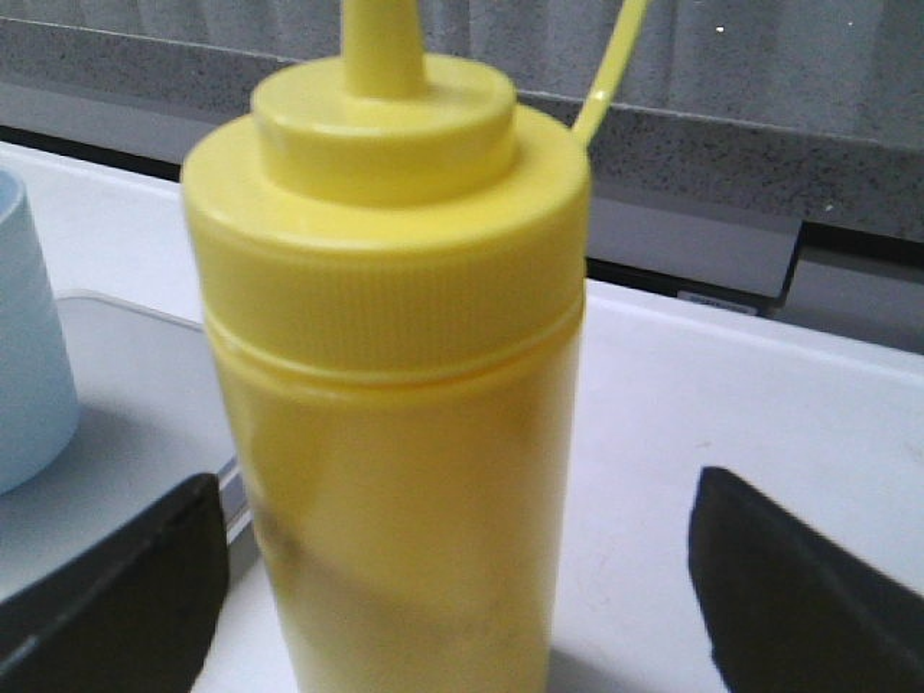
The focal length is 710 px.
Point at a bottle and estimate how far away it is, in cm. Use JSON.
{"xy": [386, 220], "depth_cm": 9.1}
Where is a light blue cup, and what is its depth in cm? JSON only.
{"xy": [39, 412], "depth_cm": 21.3}
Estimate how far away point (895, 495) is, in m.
0.262
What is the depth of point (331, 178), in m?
0.092
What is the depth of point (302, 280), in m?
0.089
